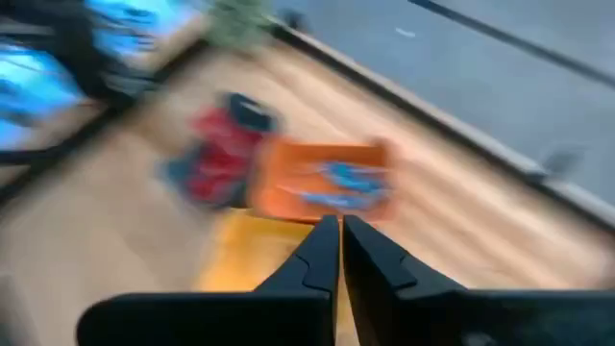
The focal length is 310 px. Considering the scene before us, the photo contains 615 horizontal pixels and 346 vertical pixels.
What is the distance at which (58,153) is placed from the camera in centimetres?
63.2

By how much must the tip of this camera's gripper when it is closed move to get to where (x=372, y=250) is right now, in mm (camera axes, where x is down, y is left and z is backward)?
(0, -4, 33)

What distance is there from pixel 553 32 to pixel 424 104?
1.74 meters

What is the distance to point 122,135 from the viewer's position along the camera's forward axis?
0.65 meters

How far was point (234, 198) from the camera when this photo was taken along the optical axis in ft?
1.74

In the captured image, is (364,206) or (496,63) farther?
(496,63)

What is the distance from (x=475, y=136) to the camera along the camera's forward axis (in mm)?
535

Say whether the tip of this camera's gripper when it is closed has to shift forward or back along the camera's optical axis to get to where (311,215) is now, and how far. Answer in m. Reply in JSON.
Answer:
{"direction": "forward", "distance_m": 0.405}

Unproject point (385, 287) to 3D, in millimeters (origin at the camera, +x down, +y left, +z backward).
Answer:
(23, -14, -63)

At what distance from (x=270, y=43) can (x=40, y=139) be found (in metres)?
0.53

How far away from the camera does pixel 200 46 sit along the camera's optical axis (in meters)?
0.73

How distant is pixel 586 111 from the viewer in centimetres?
150.1

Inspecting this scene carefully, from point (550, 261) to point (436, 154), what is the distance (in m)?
0.23

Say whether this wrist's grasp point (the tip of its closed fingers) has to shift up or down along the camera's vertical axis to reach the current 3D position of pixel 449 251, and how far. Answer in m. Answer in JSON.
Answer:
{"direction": "down", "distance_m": 0.100}

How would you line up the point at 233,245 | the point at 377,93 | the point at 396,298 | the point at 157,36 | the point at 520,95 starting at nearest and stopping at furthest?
1. the point at 396,298
2. the point at 233,245
3. the point at 377,93
4. the point at 157,36
5. the point at 520,95

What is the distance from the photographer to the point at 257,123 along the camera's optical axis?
23.07 inches

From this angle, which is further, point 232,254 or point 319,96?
point 319,96

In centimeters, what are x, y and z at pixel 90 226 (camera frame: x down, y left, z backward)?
(9.6, 40.4, -56.2)

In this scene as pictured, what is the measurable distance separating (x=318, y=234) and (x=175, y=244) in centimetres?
51.0

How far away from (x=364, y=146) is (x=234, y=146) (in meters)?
0.24

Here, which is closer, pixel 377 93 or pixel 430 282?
pixel 430 282

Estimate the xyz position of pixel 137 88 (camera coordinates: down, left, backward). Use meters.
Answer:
(-0.183, 0.382, -0.675)

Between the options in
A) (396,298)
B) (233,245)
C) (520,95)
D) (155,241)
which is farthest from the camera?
(520,95)

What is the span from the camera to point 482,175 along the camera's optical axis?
51.7 centimetres

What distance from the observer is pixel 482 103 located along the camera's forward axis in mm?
1587

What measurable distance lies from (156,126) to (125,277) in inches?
11.81

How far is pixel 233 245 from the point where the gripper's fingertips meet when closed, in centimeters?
39.2
